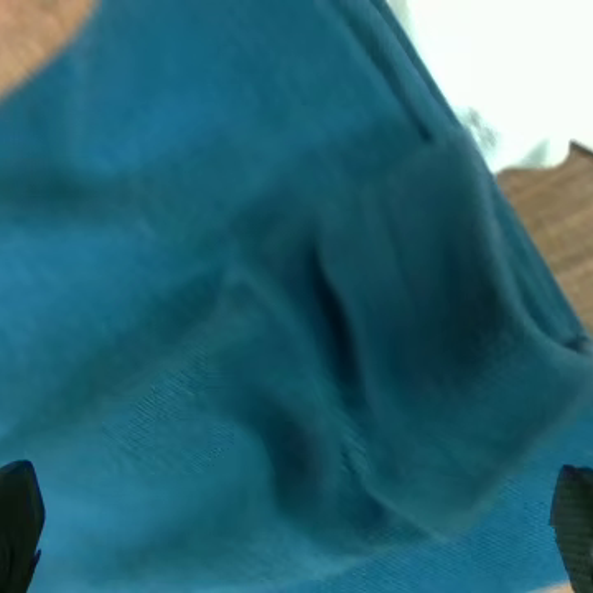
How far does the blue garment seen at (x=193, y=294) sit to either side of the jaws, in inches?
1.3 inches left.
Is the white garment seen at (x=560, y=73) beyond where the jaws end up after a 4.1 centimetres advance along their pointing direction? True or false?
True.
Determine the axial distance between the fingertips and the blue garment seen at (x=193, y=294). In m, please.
Approximately 0.067 metres.
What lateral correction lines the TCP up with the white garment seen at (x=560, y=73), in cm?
5.6 centimetres right.
